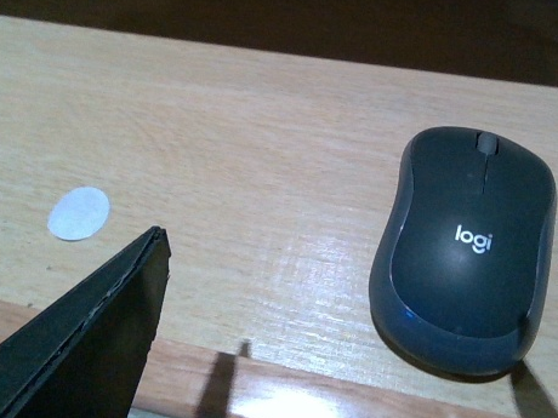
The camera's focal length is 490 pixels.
How far left or right should I steer the arm to line up with the mouse?
Probably 1.3 inches right.
The mouse: how far in front of the fingers, along the direction the hand points?
Something like 1.2 inches.
